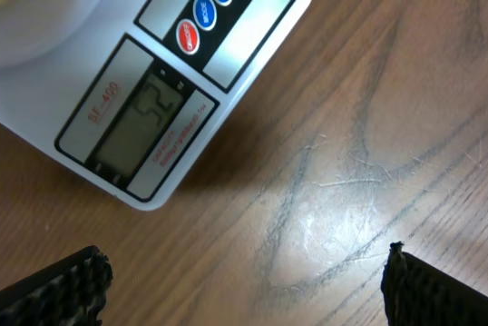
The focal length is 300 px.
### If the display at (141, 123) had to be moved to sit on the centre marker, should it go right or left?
Right.

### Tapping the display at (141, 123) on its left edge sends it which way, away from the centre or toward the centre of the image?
Toward the centre.

